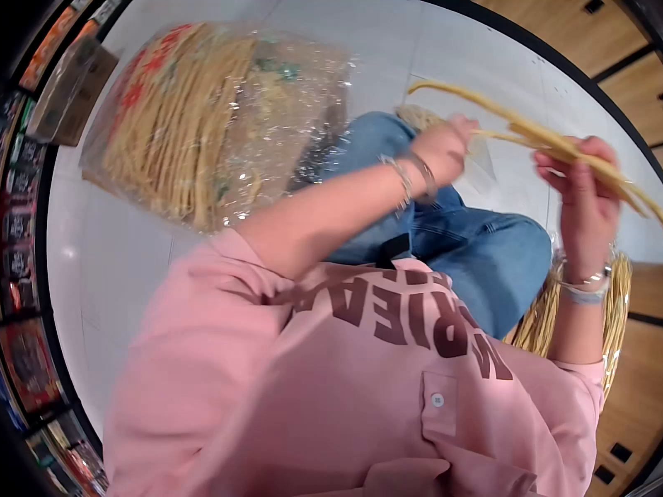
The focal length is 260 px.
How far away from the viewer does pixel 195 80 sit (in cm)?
31.5

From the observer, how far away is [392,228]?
423mm

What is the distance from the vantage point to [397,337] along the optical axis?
18.6 cm

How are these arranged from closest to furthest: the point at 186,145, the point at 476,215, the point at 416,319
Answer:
the point at 416,319
the point at 186,145
the point at 476,215

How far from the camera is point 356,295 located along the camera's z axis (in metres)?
0.202

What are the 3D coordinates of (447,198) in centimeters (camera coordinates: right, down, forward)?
(26.7, -11.7, 54.1)

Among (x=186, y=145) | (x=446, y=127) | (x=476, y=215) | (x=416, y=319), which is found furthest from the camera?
(x=476, y=215)

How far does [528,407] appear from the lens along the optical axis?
138mm

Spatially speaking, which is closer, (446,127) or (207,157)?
(446,127)

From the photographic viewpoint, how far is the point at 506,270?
0.392m

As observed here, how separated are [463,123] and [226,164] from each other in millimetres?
353

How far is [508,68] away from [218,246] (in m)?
1.167

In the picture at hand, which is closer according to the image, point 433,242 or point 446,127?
point 446,127

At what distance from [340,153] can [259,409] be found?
0.358 m

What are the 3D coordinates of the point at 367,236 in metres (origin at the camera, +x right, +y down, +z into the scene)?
(0.057, -0.018, 0.402)

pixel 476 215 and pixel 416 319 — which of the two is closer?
pixel 416 319

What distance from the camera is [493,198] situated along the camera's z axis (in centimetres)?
65.4

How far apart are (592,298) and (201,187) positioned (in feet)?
1.638

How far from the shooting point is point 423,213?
1.783 ft

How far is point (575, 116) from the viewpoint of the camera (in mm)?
648

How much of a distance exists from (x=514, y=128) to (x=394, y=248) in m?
0.297

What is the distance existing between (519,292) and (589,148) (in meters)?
0.365

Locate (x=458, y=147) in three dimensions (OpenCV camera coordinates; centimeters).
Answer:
(13.7, -11.2, 23.9)
